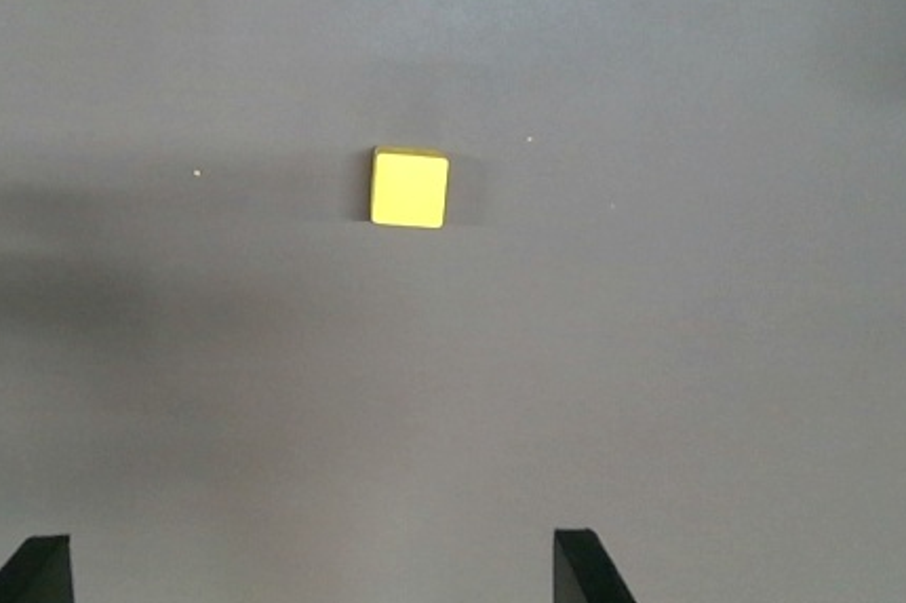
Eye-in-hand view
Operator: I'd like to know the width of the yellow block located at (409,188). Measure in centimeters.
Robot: 5.4 cm
